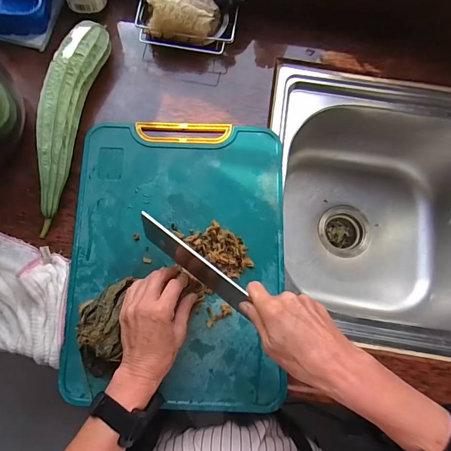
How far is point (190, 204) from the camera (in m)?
0.455
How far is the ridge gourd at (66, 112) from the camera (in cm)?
48.0
